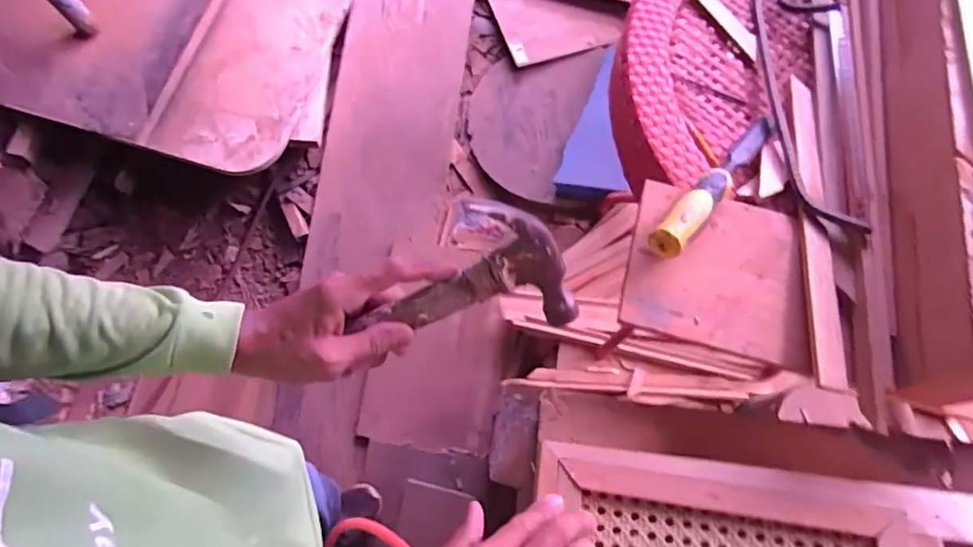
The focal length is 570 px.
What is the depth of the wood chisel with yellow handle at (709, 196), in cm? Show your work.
Opposite edges: (766, 118), (656, 255)
Physical size ≈ 17.1 cm
Apparent size = √((766 − 656)² + (255 − 118)²) = 176 px
Depth = focal length × physical size ÷ apparent size = 570 × 17.1 ÷ 176 = 55.4 cm
